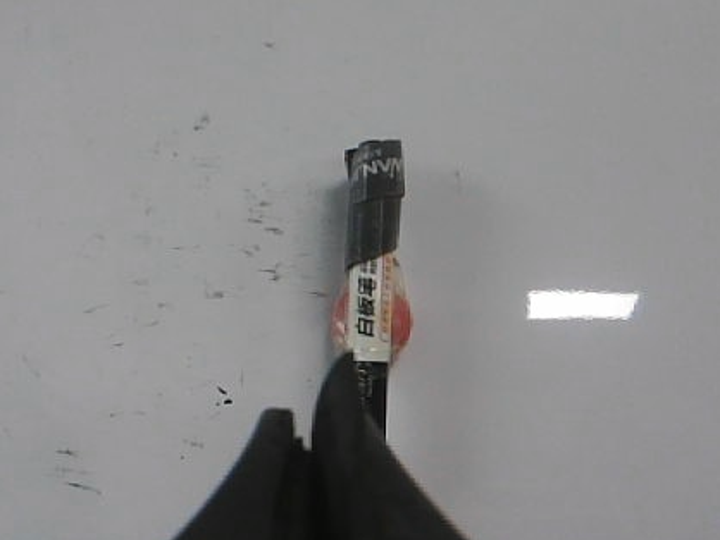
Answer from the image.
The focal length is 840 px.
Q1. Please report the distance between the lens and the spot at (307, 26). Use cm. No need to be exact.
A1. 33 centimetres

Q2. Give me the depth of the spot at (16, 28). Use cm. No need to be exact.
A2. 33 centimetres

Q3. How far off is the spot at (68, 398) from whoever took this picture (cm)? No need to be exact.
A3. 31 centimetres

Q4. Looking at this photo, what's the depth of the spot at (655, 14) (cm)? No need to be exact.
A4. 34 centimetres

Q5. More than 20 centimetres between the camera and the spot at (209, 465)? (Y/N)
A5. Y

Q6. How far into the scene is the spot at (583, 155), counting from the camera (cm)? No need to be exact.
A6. 34 centimetres

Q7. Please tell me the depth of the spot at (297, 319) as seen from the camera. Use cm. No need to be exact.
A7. 32 centimetres

